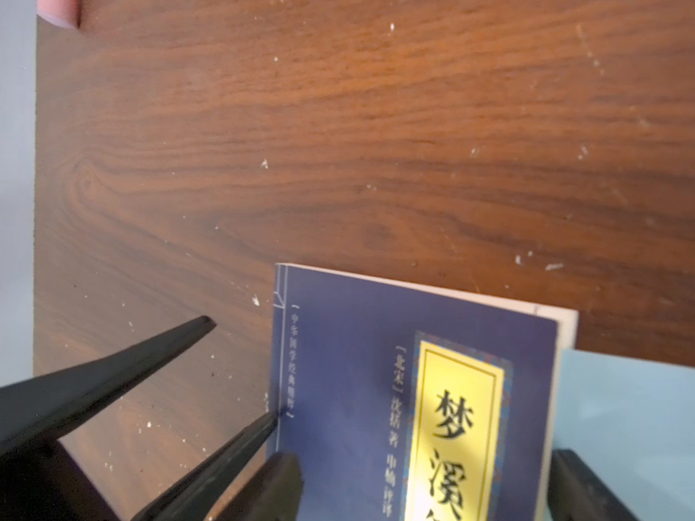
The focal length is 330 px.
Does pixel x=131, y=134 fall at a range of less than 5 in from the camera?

No

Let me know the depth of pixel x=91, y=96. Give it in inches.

14.0 in

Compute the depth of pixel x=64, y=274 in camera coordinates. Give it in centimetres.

40.9 cm

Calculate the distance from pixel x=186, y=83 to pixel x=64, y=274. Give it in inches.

11.2 in

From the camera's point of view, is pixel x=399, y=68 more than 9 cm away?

Yes

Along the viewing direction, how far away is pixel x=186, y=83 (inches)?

9.3 in

